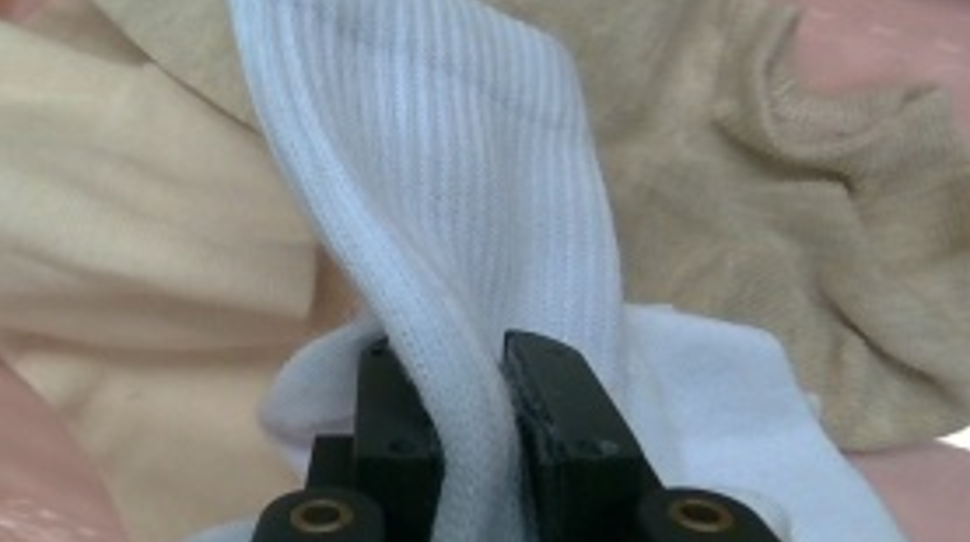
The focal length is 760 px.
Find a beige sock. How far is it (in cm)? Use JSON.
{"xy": [64, 208], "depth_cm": 12.3}
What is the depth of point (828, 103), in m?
0.15
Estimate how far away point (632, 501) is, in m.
0.08
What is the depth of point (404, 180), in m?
0.10
